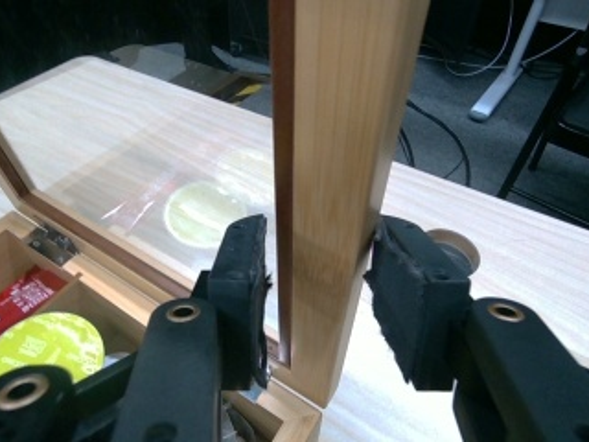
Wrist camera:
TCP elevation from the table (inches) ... 6.7
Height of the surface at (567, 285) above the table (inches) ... 0.0
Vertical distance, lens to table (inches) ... 10.1
